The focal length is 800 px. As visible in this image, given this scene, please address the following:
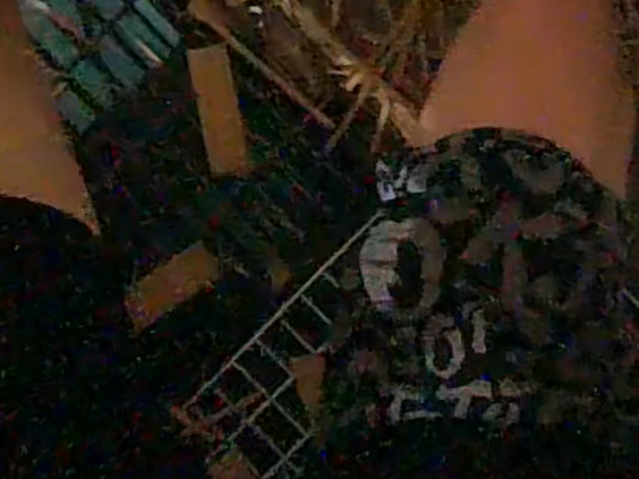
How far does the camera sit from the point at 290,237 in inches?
34.33

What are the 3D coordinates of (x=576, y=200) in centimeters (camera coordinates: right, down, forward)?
(18.2, -2.7, 55.1)

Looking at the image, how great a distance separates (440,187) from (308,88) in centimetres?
34.2

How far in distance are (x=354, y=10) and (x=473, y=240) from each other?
395 millimetres

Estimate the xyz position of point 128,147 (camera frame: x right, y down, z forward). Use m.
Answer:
(-0.209, -0.102, 0.907)

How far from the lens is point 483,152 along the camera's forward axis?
56.5 cm

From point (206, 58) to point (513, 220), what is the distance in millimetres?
467

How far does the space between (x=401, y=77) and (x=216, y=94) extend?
0.21 meters

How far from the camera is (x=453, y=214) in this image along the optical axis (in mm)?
564

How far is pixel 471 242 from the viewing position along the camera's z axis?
0.56 m

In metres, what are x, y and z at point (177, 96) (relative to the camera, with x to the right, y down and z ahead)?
(-0.156, -0.159, 0.905)

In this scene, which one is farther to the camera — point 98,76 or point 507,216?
point 98,76

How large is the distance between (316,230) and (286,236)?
3.4 centimetres

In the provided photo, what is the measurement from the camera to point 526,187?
55.6cm

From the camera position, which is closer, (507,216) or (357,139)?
(507,216)

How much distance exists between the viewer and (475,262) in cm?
55.1

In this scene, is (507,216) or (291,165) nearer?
(507,216)

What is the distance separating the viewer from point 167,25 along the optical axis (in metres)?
0.90

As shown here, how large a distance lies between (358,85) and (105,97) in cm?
28.1

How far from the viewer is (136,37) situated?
2.961 ft

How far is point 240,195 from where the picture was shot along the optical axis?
2.938 feet
